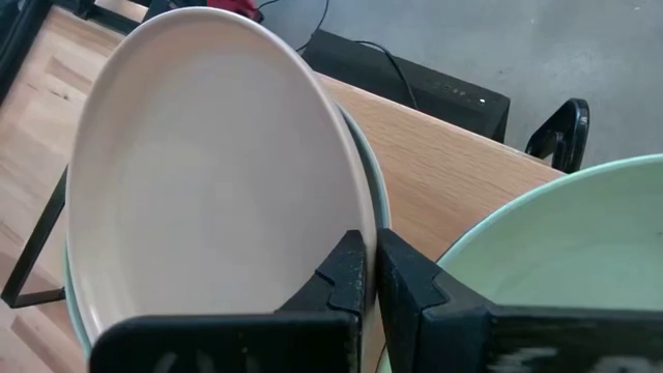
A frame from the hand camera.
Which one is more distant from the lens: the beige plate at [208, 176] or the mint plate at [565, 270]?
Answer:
The beige plate
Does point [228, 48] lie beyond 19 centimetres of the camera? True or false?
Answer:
False
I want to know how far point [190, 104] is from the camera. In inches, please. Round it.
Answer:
Approx. 6 inches
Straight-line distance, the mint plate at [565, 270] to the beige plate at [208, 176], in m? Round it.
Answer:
Approx. 0.15 metres
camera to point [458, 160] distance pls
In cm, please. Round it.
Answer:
Approx. 17 centimetres
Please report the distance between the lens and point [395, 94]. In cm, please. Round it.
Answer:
Approx. 71 centimetres
